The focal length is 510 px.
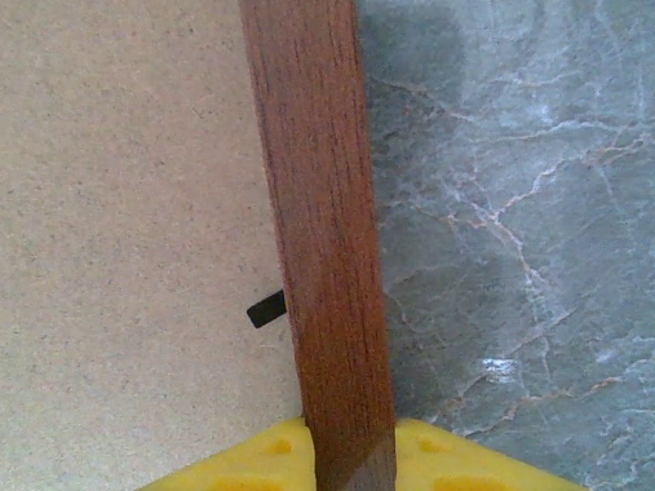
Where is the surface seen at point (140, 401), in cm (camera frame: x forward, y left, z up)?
(10.4, 3.8, -3.1)

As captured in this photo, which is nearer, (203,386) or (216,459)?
(216,459)

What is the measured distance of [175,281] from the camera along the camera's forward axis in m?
0.10

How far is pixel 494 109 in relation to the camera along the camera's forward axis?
0.08m

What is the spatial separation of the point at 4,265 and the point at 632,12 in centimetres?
11.7

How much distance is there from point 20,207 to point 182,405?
4.8 cm

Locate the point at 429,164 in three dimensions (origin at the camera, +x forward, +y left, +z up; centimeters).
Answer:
(8.5, -1.7, 1.4)

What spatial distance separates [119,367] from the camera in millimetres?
102

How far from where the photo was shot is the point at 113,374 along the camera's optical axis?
0.10 meters

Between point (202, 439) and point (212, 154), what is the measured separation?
0.192 feet

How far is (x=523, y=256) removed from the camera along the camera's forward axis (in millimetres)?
89

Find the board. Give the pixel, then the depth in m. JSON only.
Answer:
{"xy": [97, 207], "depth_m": 0.092}

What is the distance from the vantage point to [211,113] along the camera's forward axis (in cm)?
8.6

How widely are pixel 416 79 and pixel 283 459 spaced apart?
6.3 cm

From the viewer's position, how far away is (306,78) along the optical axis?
0.07 meters

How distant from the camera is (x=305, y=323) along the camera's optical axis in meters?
0.08

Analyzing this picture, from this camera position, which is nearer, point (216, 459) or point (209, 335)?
point (216, 459)
